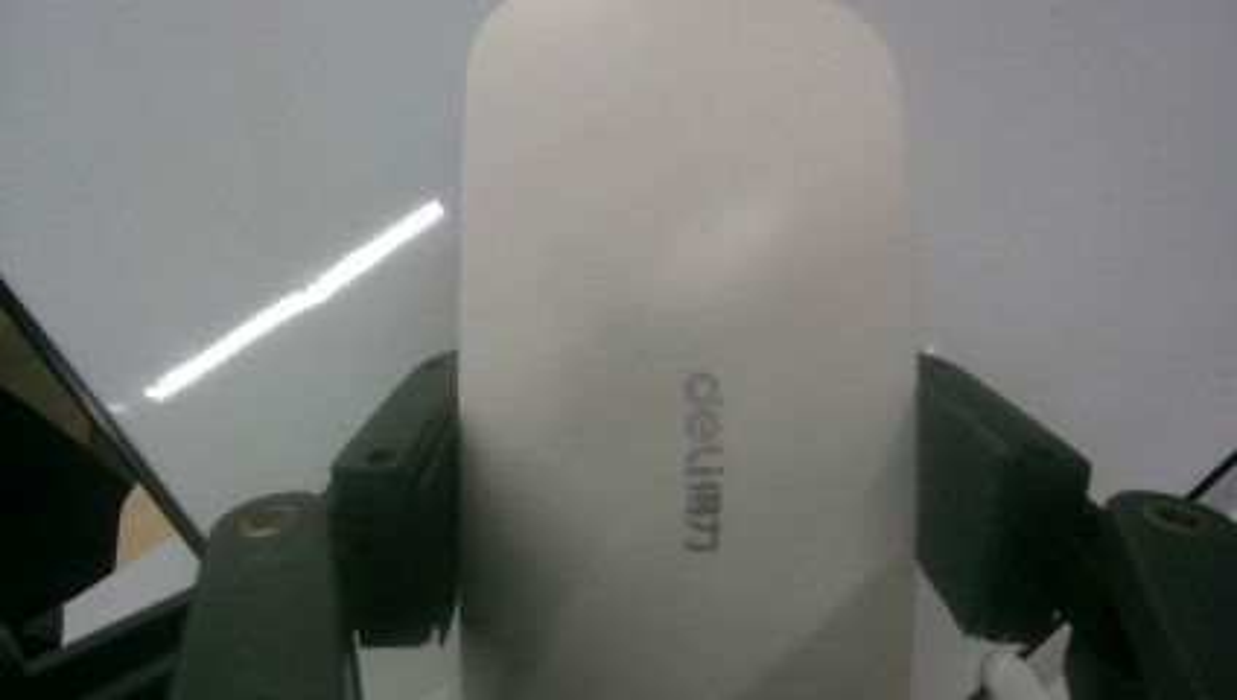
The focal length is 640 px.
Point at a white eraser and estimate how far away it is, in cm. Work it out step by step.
Location: (689, 293)
Endpoints: (462, 350), (914, 350)
Apparent span = 914 − 462 = 452 px
Physical span ≈ 6.2 cm
Distance = focal length × physical span / apparent span = 640 × 6.2 / 452 = 8.8 cm
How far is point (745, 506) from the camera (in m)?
0.085
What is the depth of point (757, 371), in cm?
8.5
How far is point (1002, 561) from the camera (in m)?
0.071
